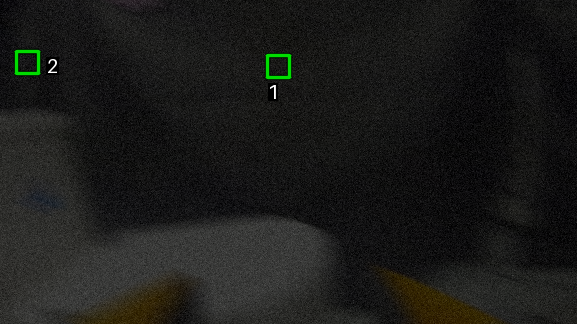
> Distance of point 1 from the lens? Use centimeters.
80.1 cm
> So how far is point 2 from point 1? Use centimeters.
71.1 cm
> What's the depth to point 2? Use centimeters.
66.8 cm
